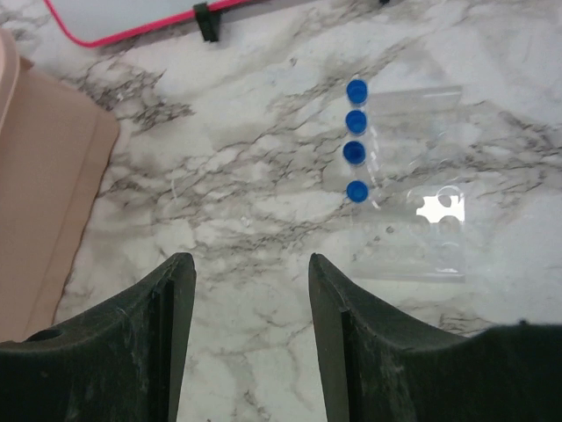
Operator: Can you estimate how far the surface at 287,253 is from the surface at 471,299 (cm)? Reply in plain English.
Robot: Straight-line distance, the surface at 471,299 to the surface at 287,253: 14.3 cm.
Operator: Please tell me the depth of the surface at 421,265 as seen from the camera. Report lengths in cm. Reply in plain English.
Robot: Along the camera's viewing axis, the surface at 421,265 is 29.2 cm out.
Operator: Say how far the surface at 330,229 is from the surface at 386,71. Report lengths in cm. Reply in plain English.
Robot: Going straight from the surface at 330,229 to the surface at 386,71 covers 13.5 cm.
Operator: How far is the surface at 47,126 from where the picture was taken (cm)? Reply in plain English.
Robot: In this image, the depth of the surface at 47,126 is roughly 29.2 cm.
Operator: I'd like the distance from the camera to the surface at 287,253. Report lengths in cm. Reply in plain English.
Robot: The image puts the surface at 287,253 at a depth of 32.4 cm.
